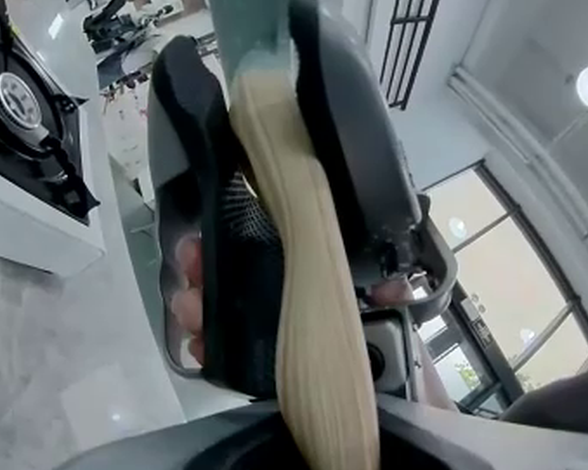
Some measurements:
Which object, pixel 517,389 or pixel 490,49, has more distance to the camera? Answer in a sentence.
Pixel 490,49 is the farther one.
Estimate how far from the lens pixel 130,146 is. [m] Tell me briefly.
Depth: 3.13 m.
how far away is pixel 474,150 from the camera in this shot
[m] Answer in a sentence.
Its depth is about 3.34 m.
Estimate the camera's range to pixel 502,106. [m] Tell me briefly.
2.98 m.
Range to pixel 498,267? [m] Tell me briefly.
About 2.87 m.
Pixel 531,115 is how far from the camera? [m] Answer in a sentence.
Its depth is about 2.79 m.
